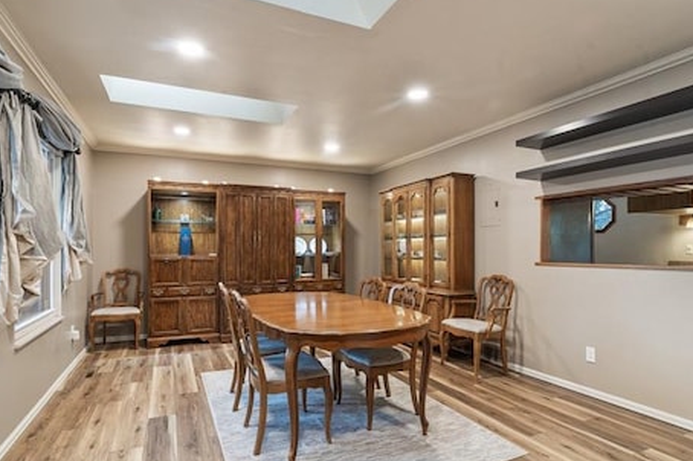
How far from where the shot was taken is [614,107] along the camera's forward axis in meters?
3.13

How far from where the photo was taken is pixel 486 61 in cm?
282

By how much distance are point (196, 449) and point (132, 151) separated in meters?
4.13

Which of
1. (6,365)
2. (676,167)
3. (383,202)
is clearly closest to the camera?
(6,365)

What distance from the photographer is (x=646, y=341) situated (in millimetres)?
2884

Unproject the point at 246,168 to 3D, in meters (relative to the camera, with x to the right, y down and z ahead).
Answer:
(-1.49, -0.89, 5.64)

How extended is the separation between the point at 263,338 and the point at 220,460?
4.25 feet

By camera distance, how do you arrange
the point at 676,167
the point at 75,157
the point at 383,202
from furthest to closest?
1. the point at 383,202
2. the point at 75,157
3. the point at 676,167

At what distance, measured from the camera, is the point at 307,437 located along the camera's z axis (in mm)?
2410

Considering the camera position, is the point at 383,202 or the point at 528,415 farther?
the point at 383,202

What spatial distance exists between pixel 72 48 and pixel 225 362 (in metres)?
3.08

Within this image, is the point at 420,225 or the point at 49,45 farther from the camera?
the point at 420,225

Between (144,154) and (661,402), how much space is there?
5.91m

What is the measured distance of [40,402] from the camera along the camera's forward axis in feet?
8.61

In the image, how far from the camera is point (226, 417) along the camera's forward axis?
265 cm

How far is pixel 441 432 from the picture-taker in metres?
2.49

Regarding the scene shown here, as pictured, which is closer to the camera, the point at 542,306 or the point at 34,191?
the point at 34,191

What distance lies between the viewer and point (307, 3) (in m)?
2.17

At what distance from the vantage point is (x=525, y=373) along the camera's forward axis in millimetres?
3723

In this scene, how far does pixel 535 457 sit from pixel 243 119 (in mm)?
3669

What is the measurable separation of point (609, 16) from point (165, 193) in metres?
4.72

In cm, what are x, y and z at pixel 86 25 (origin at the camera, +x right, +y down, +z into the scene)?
(-154, -120, 227)

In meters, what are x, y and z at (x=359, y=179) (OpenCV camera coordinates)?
(0.19, -0.83, 6.50)
